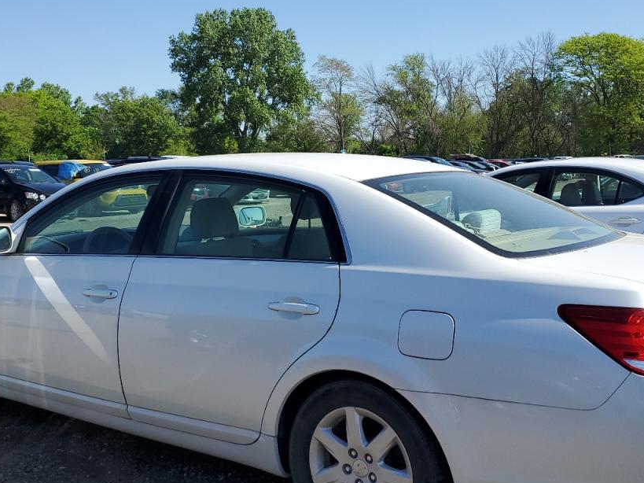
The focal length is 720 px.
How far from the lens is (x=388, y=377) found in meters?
2.67

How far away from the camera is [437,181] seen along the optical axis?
3.46m

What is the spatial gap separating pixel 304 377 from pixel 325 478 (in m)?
0.42

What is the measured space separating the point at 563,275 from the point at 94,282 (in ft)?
7.44

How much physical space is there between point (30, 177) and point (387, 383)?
22.8 m

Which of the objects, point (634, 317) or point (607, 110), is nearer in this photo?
point (634, 317)

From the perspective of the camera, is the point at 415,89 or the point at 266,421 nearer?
the point at 266,421

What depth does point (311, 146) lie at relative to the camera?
64419mm

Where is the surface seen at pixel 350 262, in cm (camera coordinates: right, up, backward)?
(11, -8, -293)

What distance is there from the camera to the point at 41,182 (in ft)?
74.4

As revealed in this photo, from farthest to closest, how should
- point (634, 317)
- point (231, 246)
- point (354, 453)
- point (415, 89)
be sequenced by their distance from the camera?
point (415, 89) → point (231, 246) → point (354, 453) → point (634, 317)

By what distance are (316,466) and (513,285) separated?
3.64ft

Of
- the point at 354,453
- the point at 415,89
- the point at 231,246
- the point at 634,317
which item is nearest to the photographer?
the point at 634,317

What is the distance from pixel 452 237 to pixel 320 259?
568 mm

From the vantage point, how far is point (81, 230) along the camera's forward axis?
13.4 feet

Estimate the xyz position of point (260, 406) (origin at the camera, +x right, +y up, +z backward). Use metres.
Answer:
(-0.26, -0.68, -3.07)

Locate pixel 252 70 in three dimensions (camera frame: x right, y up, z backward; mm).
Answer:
(-6842, 16747, -70226)

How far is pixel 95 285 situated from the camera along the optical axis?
3641 millimetres

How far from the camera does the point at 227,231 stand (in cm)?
355

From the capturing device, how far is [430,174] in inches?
140

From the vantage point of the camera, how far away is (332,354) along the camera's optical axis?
2.80 m

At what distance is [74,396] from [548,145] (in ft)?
217

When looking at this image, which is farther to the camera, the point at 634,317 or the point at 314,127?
the point at 314,127
